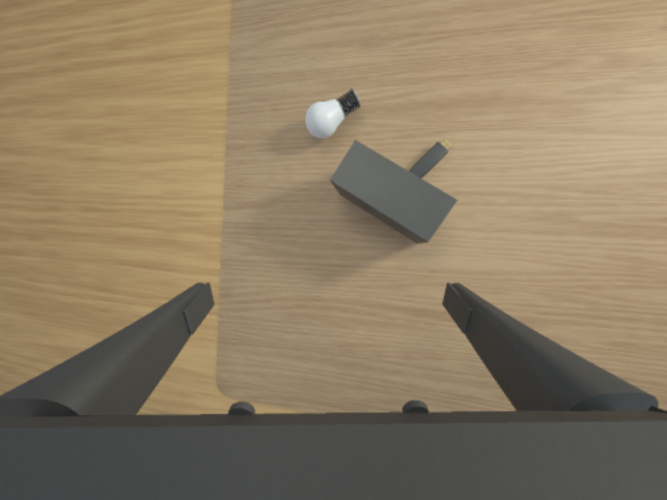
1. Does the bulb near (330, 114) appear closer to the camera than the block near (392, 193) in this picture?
no
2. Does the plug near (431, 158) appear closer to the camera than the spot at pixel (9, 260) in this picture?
yes
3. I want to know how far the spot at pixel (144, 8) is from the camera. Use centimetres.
The camera is separated from the spot at pixel (144, 8) by 26.8 cm.
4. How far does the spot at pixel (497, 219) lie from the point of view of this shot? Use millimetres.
The distance between the lens and the spot at pixel (497, 219) is 203 mm.
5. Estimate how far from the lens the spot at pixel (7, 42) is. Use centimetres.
The range from the camera to the spot at pixel (7, 42) is 30.6 cm.
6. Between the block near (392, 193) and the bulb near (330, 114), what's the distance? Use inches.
The distance of the block near (392, 193) from the bulb near (330, 114) is about 3.7 in.
